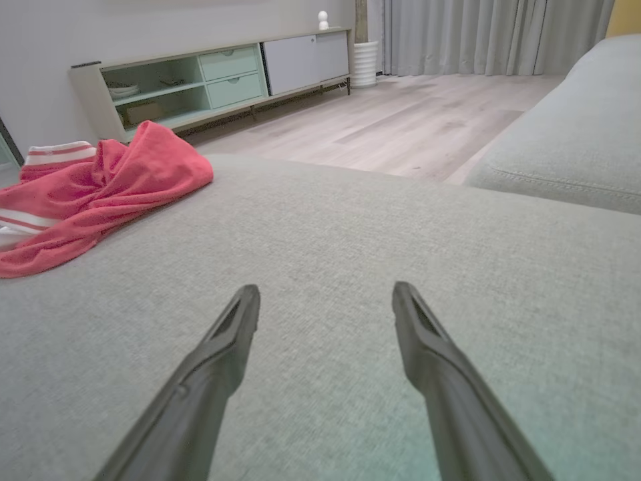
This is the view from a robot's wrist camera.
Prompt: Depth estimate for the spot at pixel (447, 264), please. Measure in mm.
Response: 201 mm

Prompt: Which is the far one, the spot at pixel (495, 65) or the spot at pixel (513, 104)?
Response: The spot at pixel (495, 65)

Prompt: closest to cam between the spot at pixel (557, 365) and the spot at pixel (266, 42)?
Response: The spot at pixel (557, 365)

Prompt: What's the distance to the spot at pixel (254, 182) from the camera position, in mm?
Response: 382 mm

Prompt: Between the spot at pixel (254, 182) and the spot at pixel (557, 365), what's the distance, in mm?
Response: 327 mm

